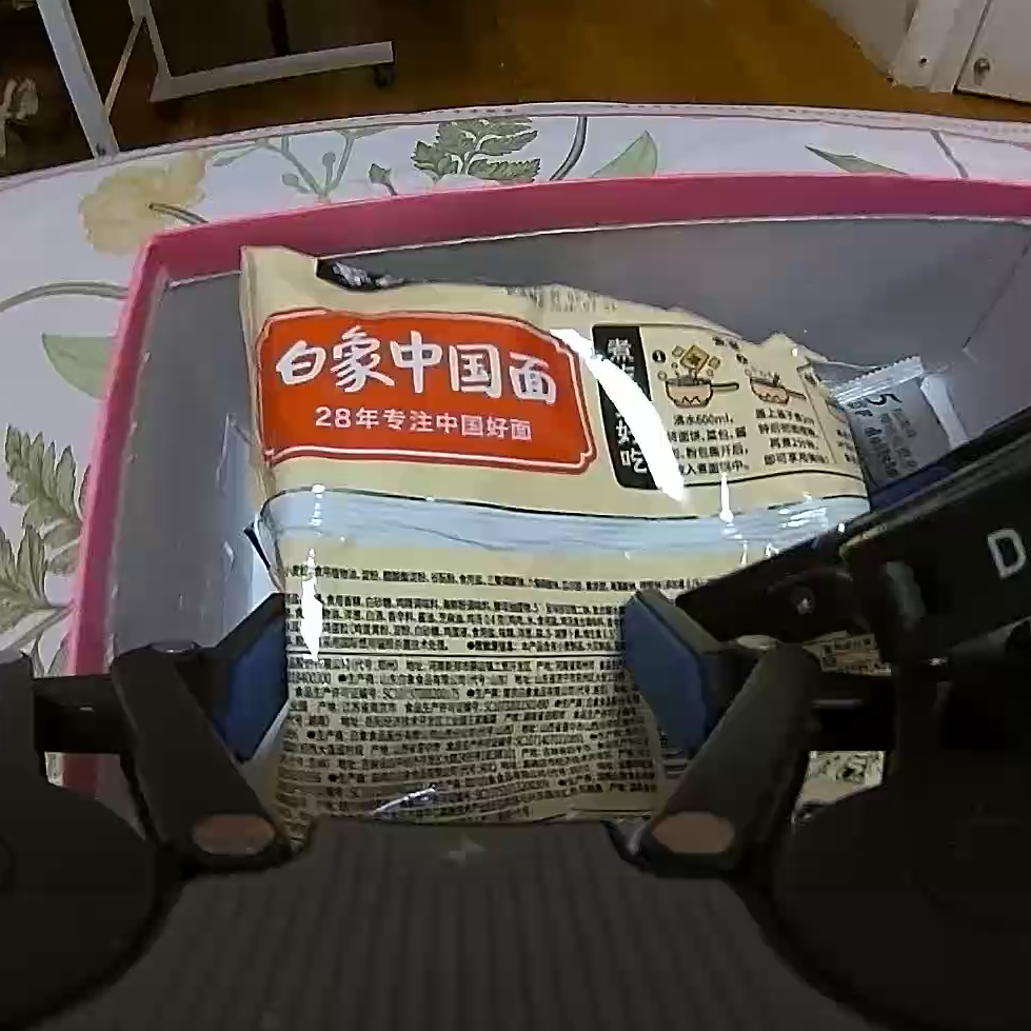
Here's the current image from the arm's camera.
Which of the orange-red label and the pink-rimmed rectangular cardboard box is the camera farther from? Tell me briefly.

The pink-rimmed rectangular cardboard box, I'd say.

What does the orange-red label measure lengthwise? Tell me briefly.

6.6 cm, roughly.

